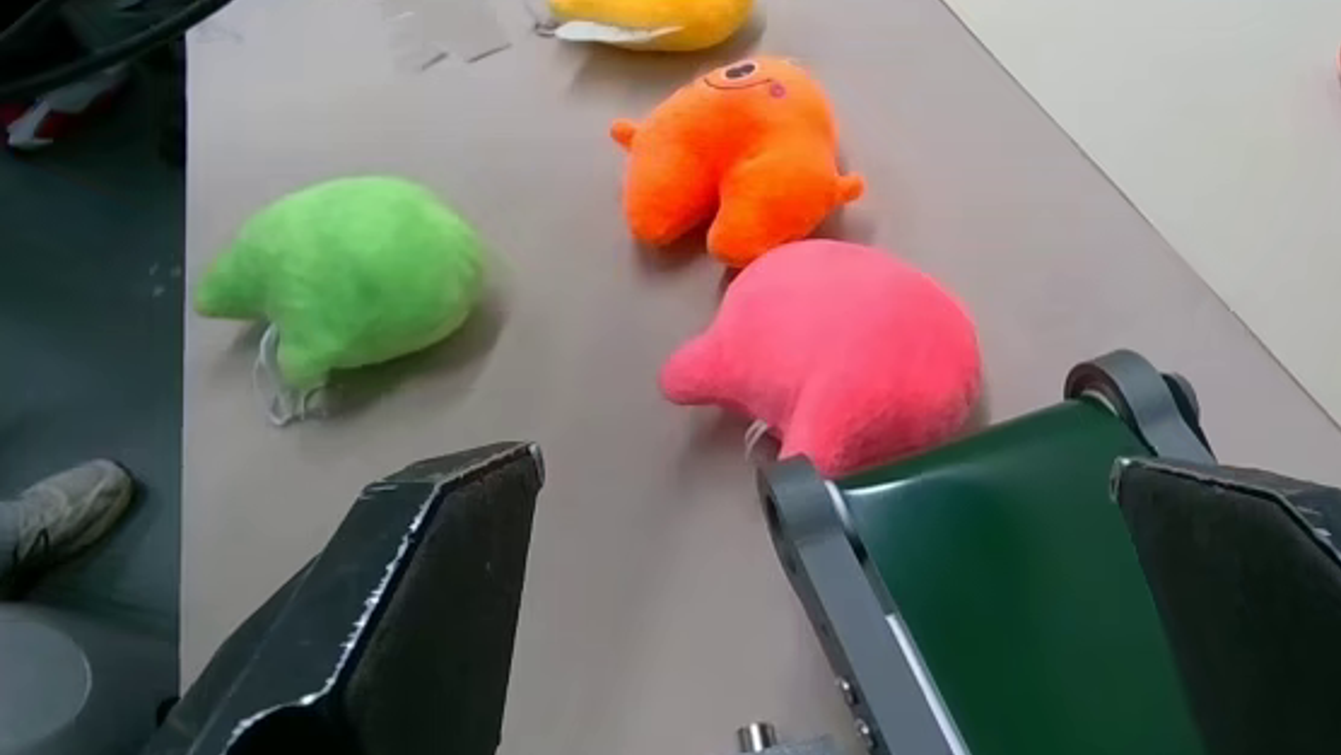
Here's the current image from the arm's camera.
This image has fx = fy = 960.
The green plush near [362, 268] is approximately 9 centimetres in width.
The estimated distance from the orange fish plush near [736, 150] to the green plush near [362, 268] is 15 centimetres.
